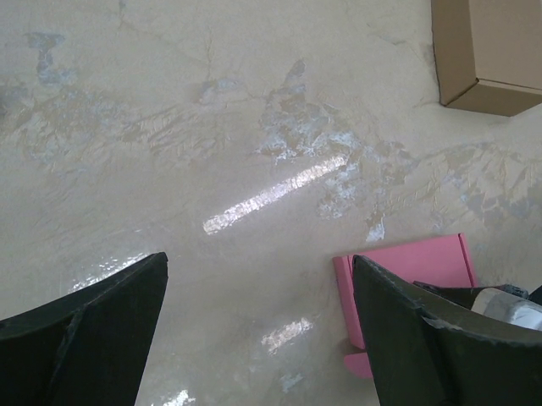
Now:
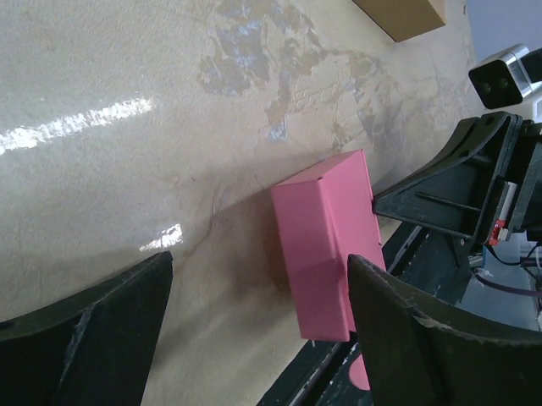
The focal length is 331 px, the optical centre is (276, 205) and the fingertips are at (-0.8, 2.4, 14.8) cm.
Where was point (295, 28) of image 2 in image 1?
[387, 154]
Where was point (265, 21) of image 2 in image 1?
[360, 161]
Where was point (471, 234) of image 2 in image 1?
out of view
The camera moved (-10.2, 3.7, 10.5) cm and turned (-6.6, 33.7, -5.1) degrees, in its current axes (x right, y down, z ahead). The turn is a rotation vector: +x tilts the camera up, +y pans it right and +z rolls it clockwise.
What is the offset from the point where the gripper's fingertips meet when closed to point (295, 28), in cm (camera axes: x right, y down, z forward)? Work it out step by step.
In image 1: (387, 154)
Lens distortion: small
With the camera's turn undone = (387, 154) rotated by (6.6, -33.7, 5.1) degrees = (193, 116)
Shift in x = 193 - 295 = -102 px
Pixels from centre = 193 - 276 = -83 px
Depth = (focal length * move right - pixels from centre * move ahead) / shift = (331 * (-10.2) - (-83) * 10.5) / (-102) = (-3376.2 - (-871.5)) / (-102) = -2504.7 / (-102) = 24.6 cm
Right of the camera ~ 1.5 cm
Down from the camera ~ -13.3 cm
From the fingertips = (right, down, depth) - fingertips = (1.5, -13.3, 24.6) - (-0.8, 2.4, 14.8) = (2.3, -15.7, 9.8) cm
Would closing now pinch that exact spot? no
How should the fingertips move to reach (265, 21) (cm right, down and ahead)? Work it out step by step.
In image 1: (360, 161)
Lens distortion: small
With the camera's turn undone = (360, 161) rotated by (6.6, -33.7, 5.1) degrees = (165, 118)
Shift in x = 165 - 265 = -100 px
Pixels from centre = 165 - 276 = -111 px
Depth = (focal length * move right - pixels from centre * move ahead) / shift = (331 * (-10.2) - (-111) * 10.5) / (-100) = (-3376.2 - (-1165.5)) / (-100) = -2210.7 / (-100) = 22.1 cm
Right of the camera = (x - centre x) * depth / focal length = (265 - 276) * 22.1 / 331 = -0.7 cm
Down from the camera = (y - centre y) * depth / focal length = (21 - 205) * 22.1 / 331 = -12.3 cm
From the fingertips = (right, down, depth) - fingertips = (-0.7, -12.3, 22.1) - (-0.8, 2.4, 14.8) = (0.1, -14.7, 7.3) cm
Would closing now pinch that exact spot? no
